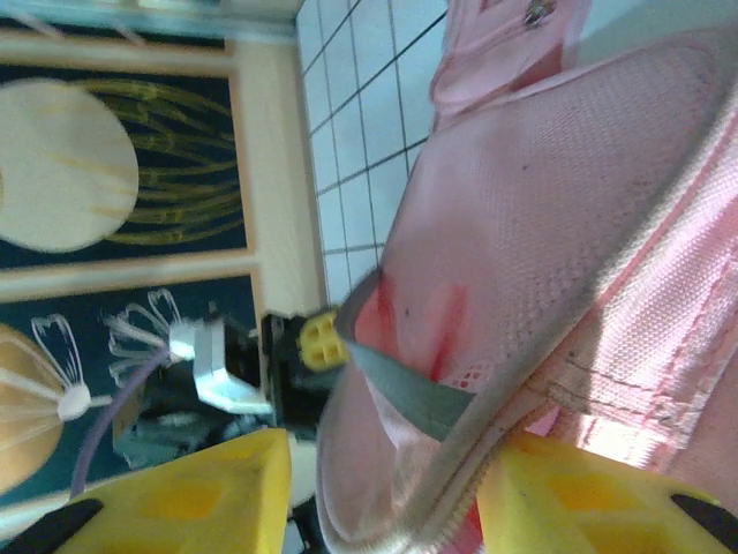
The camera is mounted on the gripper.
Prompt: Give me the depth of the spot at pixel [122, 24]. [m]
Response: 0.727

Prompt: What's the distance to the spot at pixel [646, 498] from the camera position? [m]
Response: 0.062

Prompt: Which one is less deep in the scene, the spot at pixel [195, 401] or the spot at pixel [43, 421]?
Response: spot at pixel [195, 401]

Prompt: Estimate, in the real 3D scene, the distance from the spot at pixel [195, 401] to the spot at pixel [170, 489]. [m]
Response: 0.293

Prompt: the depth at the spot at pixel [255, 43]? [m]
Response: 0.820

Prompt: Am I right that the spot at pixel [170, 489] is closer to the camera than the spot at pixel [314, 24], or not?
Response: yes

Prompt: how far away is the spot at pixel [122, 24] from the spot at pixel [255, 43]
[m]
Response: 0.213

